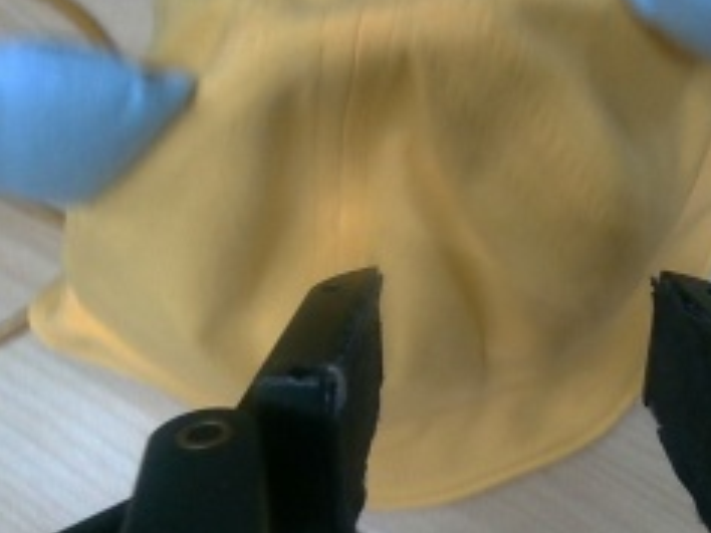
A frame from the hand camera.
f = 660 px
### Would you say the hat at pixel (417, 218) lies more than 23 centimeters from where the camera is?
No

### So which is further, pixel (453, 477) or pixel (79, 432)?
Pixel (79, 432)

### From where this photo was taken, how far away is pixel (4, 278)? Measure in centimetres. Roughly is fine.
~26 centimeters

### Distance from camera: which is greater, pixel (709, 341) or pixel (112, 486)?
Pixel (112, 486)

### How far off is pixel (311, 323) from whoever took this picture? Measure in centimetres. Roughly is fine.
~9 centimeters

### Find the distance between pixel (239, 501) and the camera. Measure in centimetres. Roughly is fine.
~6 centimeters

